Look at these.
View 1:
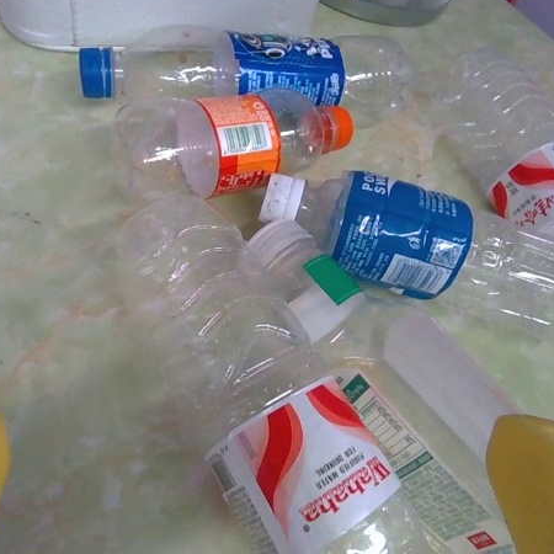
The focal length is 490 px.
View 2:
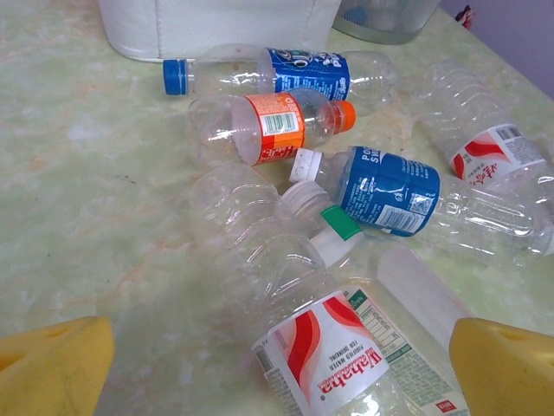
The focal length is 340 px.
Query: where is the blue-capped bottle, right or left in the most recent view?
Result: right
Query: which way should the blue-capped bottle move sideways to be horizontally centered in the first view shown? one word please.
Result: left
